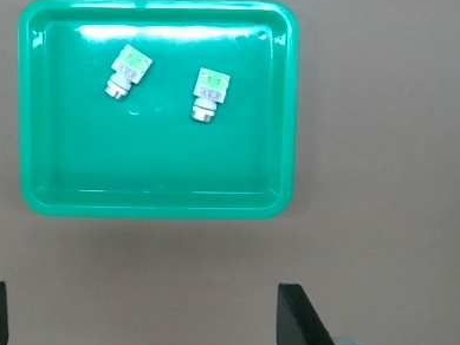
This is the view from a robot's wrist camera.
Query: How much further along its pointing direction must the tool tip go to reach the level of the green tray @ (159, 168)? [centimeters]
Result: 41.8 centimeters.
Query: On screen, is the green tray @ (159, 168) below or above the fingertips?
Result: Above.
